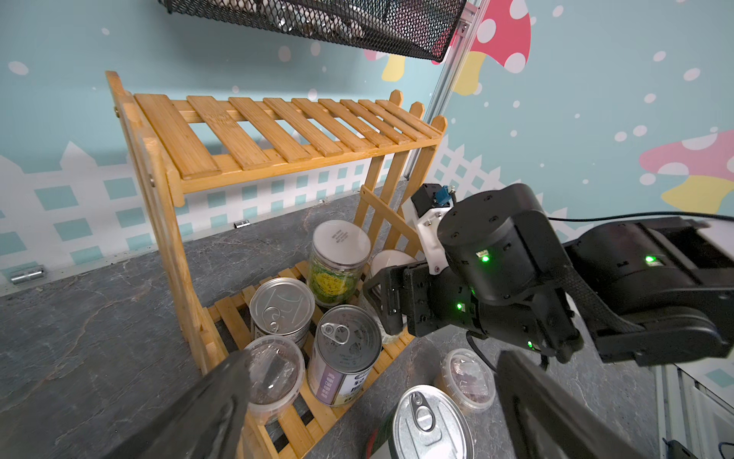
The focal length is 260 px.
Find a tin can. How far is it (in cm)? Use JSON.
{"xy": [348, 346], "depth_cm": 27.7}
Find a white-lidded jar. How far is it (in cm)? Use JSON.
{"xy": [465, 380], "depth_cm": 33.2}
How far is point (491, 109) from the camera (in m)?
0.675
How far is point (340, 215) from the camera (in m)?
0.611
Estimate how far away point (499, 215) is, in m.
0.169
